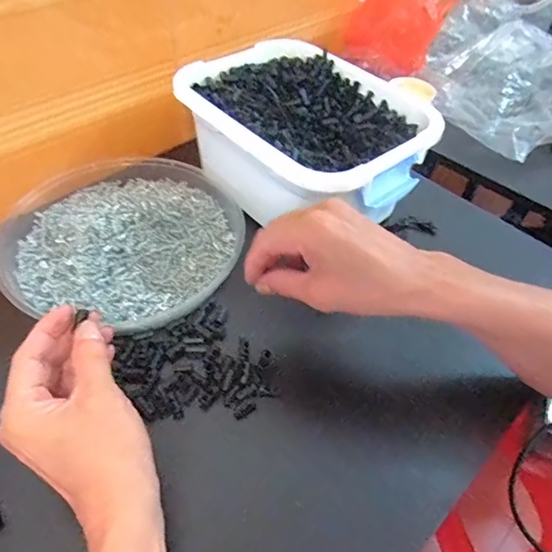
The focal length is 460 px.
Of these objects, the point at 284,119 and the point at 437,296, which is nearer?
the point at 437,296

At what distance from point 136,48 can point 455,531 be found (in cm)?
94.8

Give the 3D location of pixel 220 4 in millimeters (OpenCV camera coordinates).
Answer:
(-66, -328, 551)

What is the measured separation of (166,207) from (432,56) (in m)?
0.55

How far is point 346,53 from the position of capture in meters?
0.71

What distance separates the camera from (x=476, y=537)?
82.7 cm

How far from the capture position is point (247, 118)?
0.48 metres

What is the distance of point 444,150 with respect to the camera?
699mm

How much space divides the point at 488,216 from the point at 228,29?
395mm

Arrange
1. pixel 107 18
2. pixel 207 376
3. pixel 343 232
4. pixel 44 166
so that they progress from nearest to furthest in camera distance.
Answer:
pixel 343 232 < pixel 207 376 < pixel 107 18 < pixel 44 166

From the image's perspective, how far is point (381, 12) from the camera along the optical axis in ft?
2.18

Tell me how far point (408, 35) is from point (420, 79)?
65mm

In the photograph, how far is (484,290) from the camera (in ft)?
1.03

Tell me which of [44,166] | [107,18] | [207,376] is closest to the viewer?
[207,376]

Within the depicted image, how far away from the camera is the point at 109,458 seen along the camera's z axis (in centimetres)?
26.5

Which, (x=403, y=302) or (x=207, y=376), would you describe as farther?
(x=207, y=376)

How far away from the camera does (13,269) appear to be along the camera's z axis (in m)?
0.44

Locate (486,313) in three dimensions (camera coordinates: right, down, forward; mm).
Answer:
(144, 26, 312)

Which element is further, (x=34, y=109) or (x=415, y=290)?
(x=34, y=109)

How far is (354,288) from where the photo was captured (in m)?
0.31

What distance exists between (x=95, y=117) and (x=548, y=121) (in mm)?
603

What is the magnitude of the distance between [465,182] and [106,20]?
47.7cm

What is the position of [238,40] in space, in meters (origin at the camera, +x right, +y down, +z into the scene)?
(-0.049, -0.306, 0.593)
